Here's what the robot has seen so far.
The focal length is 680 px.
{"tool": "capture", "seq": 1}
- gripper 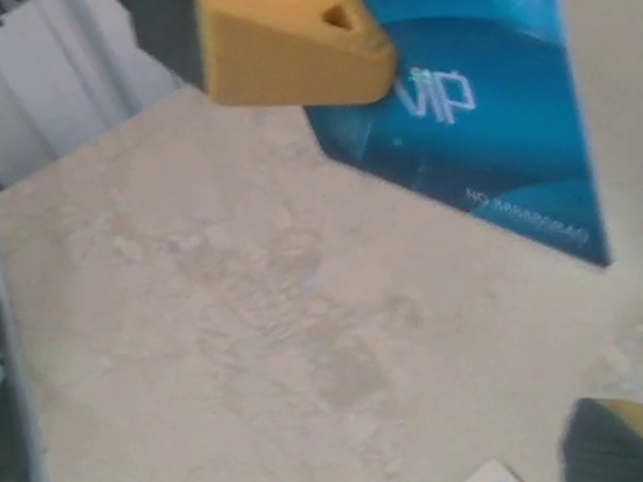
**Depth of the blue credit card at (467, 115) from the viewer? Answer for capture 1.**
12.3 cm

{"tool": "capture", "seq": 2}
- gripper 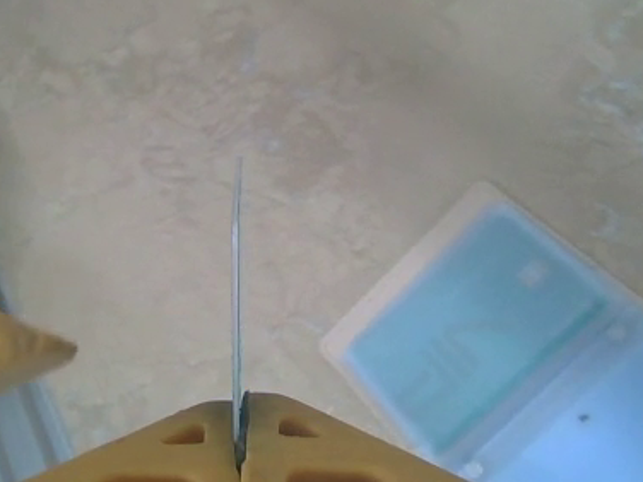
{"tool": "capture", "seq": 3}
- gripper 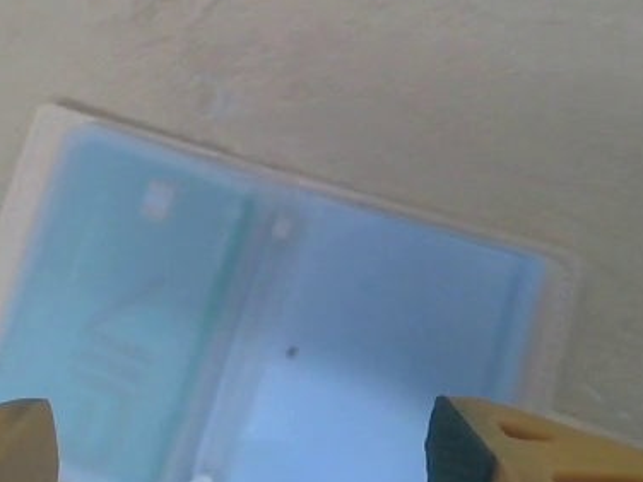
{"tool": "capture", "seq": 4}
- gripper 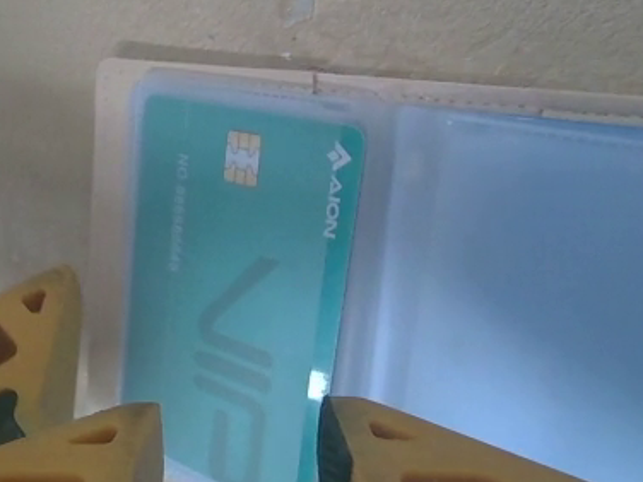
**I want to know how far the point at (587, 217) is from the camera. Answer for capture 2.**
28.6 cm

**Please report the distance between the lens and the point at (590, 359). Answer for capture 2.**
26.3 cm

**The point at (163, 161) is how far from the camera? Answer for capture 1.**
62.9 cm

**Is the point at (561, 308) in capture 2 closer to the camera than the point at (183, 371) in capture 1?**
yep

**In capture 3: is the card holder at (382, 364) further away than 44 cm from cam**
nope

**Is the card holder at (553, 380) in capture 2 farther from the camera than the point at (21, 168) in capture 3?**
yep

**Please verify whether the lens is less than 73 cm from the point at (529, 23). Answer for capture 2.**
yep

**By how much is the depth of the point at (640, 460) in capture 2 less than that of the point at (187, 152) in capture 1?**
38.4 cm

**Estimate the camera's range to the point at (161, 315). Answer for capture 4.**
16.2 cm

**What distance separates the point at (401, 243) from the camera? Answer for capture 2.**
31.7 cm

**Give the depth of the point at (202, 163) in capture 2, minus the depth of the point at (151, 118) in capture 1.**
-30.2 cm

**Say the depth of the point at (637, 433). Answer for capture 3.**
18.6 cm

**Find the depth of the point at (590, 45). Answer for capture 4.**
11.3 cm

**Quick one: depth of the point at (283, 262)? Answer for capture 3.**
18.8 cm

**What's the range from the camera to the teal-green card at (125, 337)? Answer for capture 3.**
18.7 cm

